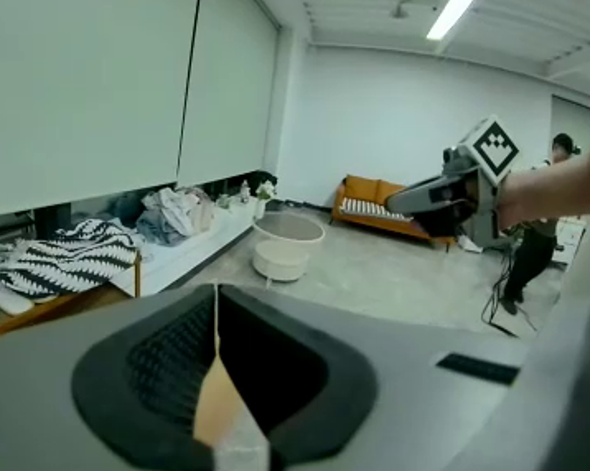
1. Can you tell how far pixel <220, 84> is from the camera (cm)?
167.2 cm from the camera.
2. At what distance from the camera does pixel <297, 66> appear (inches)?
116.0 in or so.
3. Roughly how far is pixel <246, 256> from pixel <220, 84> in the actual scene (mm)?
Just about 1574 mm.
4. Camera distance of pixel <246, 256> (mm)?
It's roughly 2392 mm from the lens.
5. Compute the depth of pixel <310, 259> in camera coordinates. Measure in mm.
I'd estimate 2654 mm.
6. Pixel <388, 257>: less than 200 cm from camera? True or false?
False
